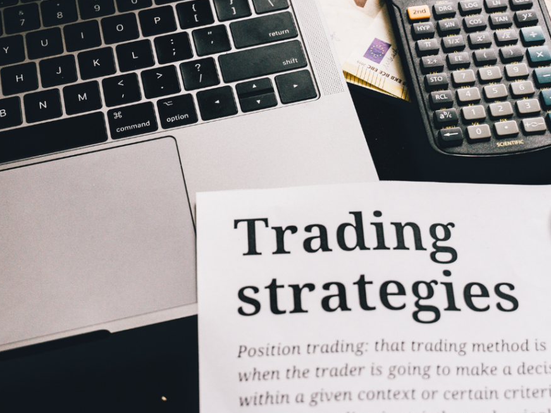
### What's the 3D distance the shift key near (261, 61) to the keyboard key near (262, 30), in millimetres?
approx 17 mm

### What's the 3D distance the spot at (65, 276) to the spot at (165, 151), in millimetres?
approx 72 mm

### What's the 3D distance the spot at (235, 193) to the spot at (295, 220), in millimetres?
approx 29 mm

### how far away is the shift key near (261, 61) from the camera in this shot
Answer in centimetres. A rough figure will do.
The shift key near (261, 61) sits about 39 cm away.

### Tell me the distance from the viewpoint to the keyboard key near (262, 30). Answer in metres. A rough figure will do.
Its depth is about 0.39 m.

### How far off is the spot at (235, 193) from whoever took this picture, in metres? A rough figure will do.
I'd estimate 0.36 m.

